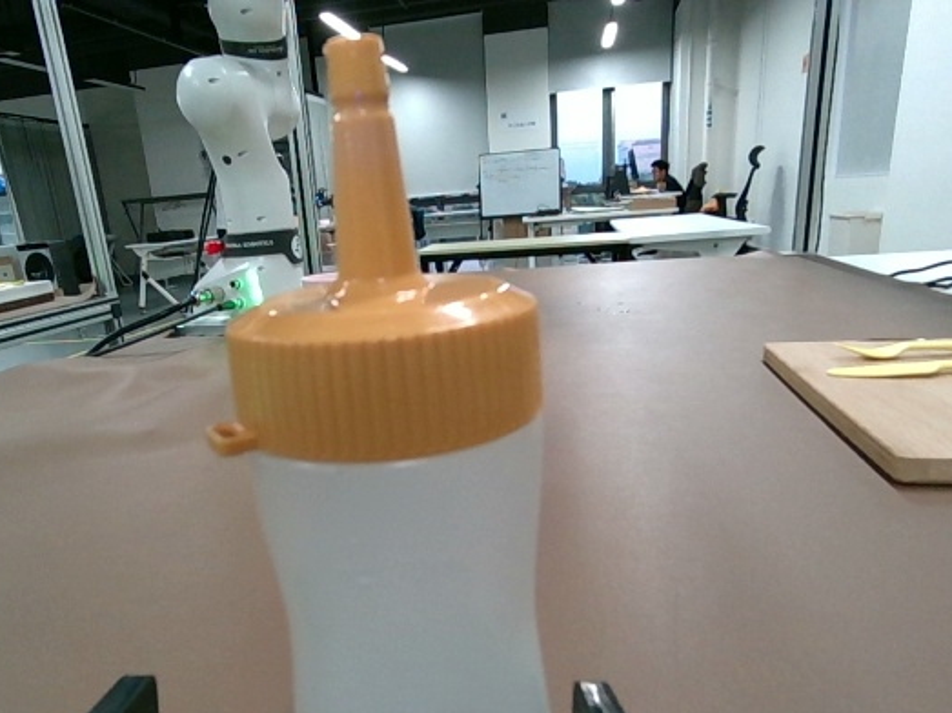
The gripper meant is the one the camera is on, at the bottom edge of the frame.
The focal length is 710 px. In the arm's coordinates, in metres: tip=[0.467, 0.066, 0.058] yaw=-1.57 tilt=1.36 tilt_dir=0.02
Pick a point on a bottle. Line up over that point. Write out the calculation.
Bottle: at (386, 381)
Where the gripper would land: below the picture
Error right in the picture: about 0.014 m
Error up in the picture: about -0.044 m, ignoring height (the point only appears above the landing spot because of the viewpoint)
Picture right, in the arm's axes = (cos(yaw), sin(yaw)) = (cos(-1.57), sin(-1.57)) = (0.001, -1.000)
Picture up, in the arm's axes = (-sin(yaw), cos(yaw)) = (1.000, 0.001)
Move = error right * picture right + error up * picture up = 0.014 * (0.001, -1.000) + (-0.044) * (1.000, 0.001) = (-0.044, -0.014) m
Target = tip + move = (0.467, 0.066) + (-0.044, -0.014) = (0.423, 0.052) m
Length of the move = sqrt((-0.044)^2 + (-0.014)^2) = 0.046 m
Lined up before the move (within 0.02 m)? 0.046 >= 0.02, so no
